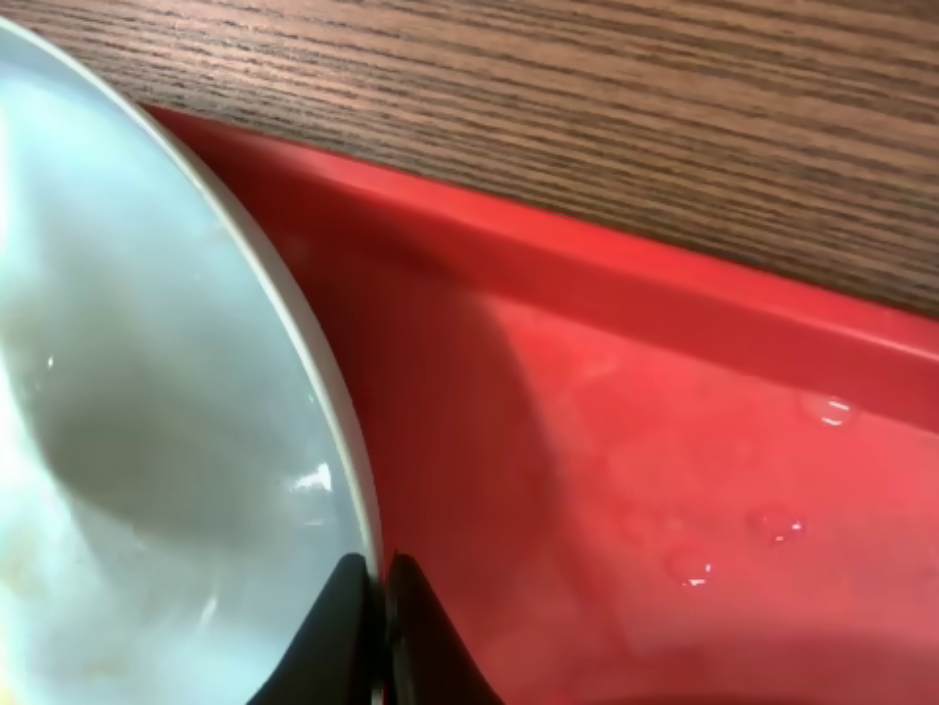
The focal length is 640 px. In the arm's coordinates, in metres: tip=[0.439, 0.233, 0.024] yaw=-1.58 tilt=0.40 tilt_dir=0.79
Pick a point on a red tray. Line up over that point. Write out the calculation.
Red tray: pixel (689, 441)
Going straight down, the gripper lands at: (422, 506)
Error right in the picture: about 0.047 m
Error up in the picture: about 0.018 m
Picture right, in the arm's axes = (cos(yaw), sin(yaw)) = (cos(-1.58), sin(-1.58)) = (-0.009, -1.000)
Picture up, in the arm's axes = (-sin(yaw), cos(yaw)) = (1.000, -0.009)
Move = error right * picture right + error up * picture up = 0.047 * (-0.009, -1.000) + 0.018 * (1.000, -0.009) = (0.018, -0.047) m
Target = tip + move = (0.439, 0.233) + (0.018, -0.047) = (0.457, 0.186) m
Distance to move = sqrt(0.018^2 + (-0.047)^2) = 0.050 m
Lined up to begin with (within 0.02 m)? 0.050 >= 0.02, so no
